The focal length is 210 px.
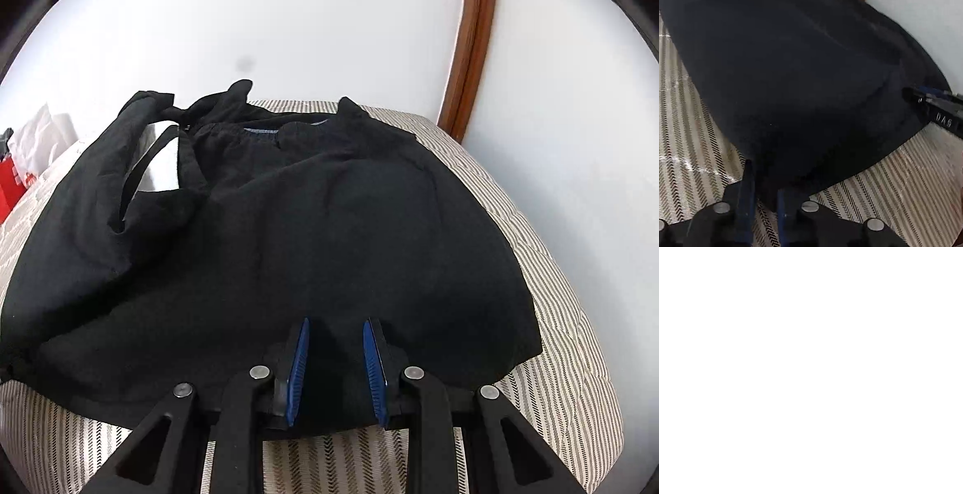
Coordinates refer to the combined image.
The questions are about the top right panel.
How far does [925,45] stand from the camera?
54.8cm

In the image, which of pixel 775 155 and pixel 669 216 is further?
pixel 775 155

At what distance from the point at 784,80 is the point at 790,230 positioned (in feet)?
0.301

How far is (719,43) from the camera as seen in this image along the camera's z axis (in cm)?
12.7

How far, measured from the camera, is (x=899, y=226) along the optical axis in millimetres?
137

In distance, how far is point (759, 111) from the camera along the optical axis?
4.75 inches

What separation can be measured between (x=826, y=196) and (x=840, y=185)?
0.54 inches

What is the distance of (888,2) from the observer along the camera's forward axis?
0.587 metres

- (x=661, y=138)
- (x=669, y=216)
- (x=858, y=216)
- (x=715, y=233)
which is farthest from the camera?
(x=858, y=216)

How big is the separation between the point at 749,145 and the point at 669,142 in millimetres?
53

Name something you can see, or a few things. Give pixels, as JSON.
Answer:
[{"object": "black garment", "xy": [783, 65]}]

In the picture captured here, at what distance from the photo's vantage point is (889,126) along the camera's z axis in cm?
18.5

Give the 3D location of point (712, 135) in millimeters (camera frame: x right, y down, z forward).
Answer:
(-63, 8, 127)

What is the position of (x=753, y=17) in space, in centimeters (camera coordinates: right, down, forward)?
(-4.2, -8.2, 14.5)

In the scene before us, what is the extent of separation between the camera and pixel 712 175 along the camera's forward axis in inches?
4.37

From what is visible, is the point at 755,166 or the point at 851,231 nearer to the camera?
the point at 851,231

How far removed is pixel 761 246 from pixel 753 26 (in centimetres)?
14.6

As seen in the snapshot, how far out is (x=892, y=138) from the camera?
0.185 meters
